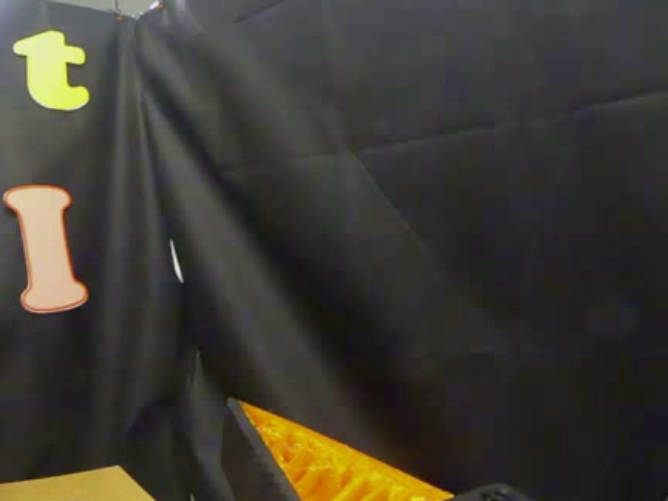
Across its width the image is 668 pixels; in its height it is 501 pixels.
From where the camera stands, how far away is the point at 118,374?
0.988 m

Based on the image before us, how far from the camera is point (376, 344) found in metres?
0.794

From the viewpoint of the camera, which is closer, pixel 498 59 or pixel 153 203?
pixel 498 59

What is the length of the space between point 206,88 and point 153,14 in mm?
379

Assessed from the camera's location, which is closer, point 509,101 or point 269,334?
point 509,101

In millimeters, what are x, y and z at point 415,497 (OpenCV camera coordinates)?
(27, 64, 105)

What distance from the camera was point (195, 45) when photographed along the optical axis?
3.320 feet

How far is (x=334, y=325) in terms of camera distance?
33.09 inches

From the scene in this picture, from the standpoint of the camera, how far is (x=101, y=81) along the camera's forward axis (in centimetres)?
106.5

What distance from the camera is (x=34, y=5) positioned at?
0.963 metres

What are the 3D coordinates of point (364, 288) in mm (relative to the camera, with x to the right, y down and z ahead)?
(51, 68, 801)

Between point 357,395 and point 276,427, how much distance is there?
0.718 metres

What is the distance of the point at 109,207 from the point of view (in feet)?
3.346

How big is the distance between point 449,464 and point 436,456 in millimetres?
28

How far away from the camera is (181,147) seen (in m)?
1.041

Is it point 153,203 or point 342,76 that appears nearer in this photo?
point 342,76

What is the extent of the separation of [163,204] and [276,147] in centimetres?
35.5

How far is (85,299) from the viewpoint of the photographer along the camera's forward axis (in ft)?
3.131

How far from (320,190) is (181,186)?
0.361 meters

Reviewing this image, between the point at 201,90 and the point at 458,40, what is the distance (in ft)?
1.936

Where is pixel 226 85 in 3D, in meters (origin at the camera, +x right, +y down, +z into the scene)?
(-0.204, -0.385, 0.953)
